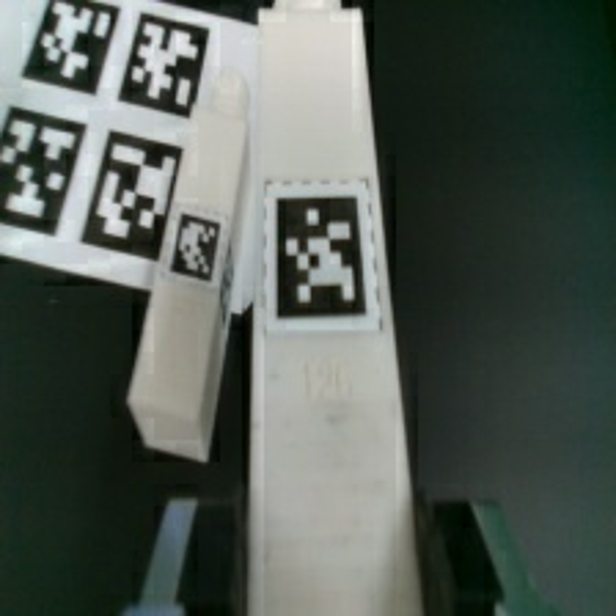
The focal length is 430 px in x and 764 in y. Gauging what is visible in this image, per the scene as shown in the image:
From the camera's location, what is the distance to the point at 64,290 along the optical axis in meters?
0.212

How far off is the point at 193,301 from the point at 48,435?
0.241 feet

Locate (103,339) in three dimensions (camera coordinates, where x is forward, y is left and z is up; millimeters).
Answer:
(204, 98, -10)

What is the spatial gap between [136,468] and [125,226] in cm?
7.4

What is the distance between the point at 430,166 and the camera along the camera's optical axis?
0.825ft

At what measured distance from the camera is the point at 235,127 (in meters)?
0.209

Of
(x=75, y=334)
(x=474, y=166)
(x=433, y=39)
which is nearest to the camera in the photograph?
(x=75, y=334)

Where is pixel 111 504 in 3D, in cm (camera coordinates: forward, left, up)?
(18.1, 8.4, -4.7)

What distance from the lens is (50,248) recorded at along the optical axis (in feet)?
0.714

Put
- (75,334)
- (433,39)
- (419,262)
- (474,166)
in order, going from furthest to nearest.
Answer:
(433,39) → (474,166) → (419,262) → (75,334)

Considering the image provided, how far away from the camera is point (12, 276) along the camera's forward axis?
213 mm

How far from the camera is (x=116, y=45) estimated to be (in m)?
0.262

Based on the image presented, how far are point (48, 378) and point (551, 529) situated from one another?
0.744 feet

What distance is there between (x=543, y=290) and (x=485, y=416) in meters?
0.058

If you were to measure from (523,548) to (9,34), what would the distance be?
317mm

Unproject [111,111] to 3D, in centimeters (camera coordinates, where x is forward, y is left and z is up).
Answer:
(24.6, 11.3, 6.1)

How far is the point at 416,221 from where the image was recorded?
0.782ft

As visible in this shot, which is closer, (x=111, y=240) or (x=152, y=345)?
(x=152, y=345)

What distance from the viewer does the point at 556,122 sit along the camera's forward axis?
270mm

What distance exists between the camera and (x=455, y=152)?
0.256 m

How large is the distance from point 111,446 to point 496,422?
6.86 inches

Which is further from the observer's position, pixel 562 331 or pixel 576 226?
pixel 576 226

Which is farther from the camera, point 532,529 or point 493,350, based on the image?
point 493,350
